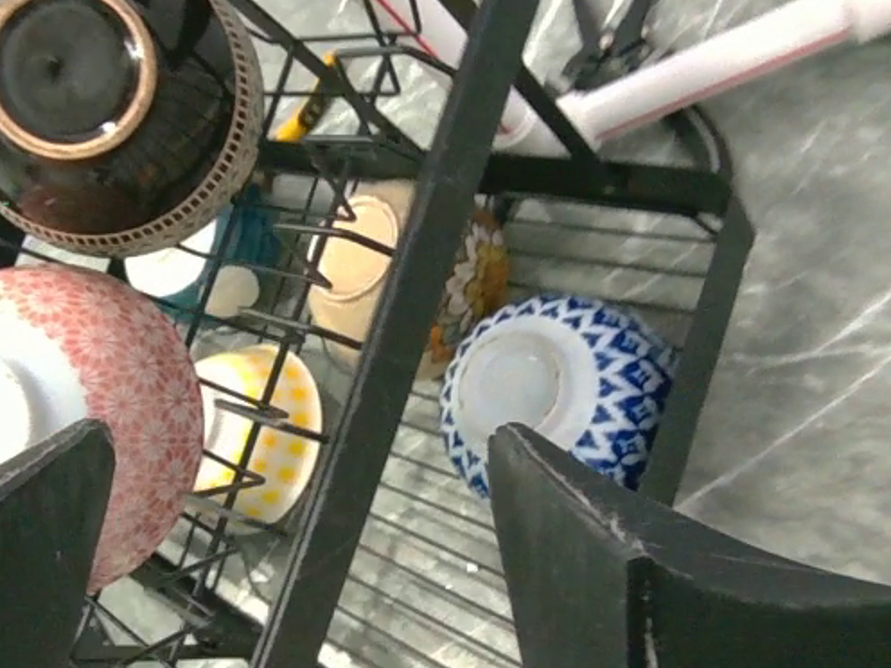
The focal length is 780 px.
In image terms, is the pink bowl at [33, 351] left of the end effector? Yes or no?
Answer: Yes
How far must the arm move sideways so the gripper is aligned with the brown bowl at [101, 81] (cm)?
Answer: 6.0 centimetres left
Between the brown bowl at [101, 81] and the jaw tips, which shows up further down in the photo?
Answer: The jaw tips
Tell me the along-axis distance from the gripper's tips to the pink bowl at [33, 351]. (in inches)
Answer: Roughly 2.3 inches
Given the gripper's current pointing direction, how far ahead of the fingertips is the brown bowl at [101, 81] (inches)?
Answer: Roughly 4.6 inches
